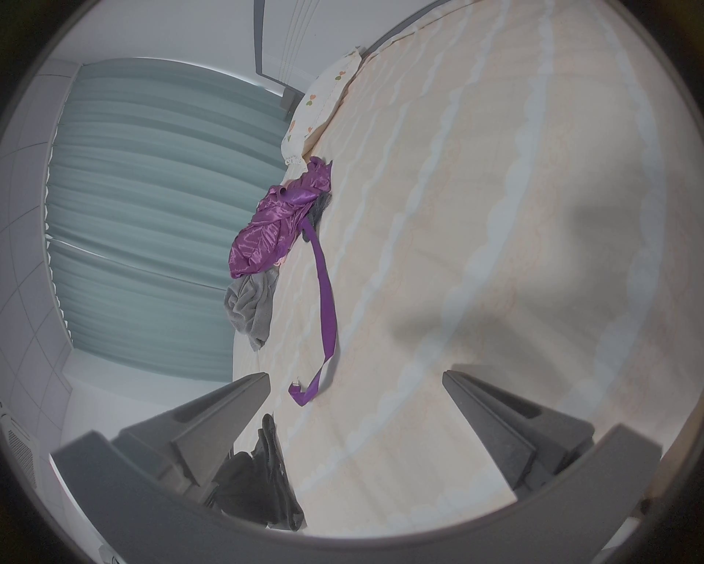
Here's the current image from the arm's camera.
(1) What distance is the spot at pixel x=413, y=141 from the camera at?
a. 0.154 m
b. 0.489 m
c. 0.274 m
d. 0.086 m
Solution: a.
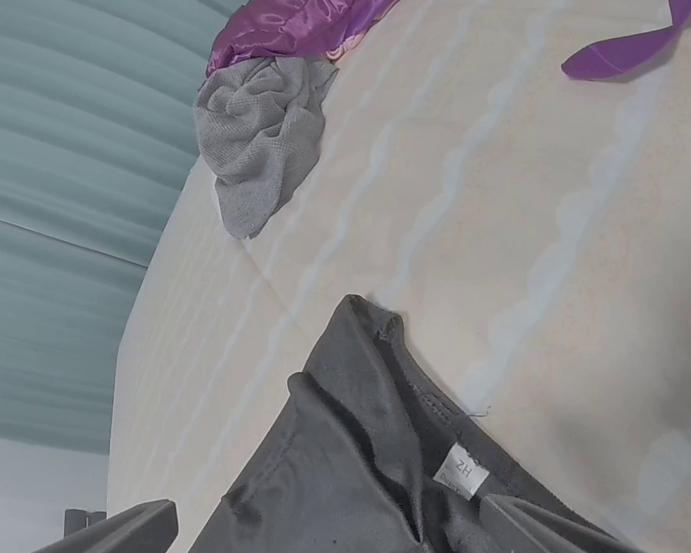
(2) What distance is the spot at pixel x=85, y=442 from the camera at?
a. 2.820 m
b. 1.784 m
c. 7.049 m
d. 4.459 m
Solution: b.
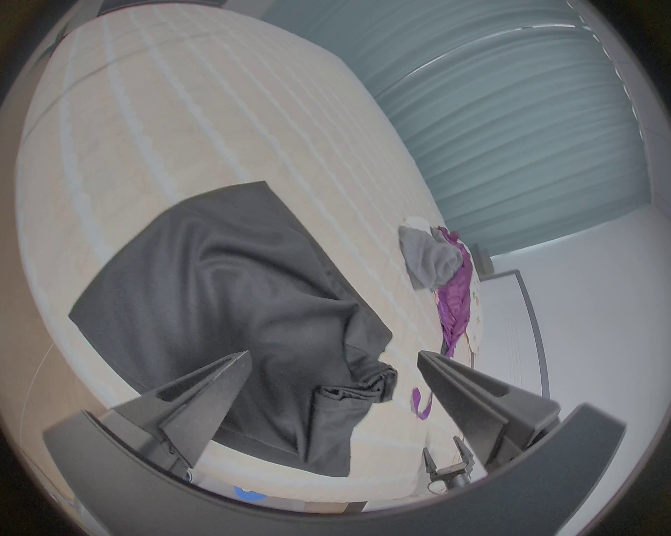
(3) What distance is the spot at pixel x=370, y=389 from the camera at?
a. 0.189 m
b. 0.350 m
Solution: a.
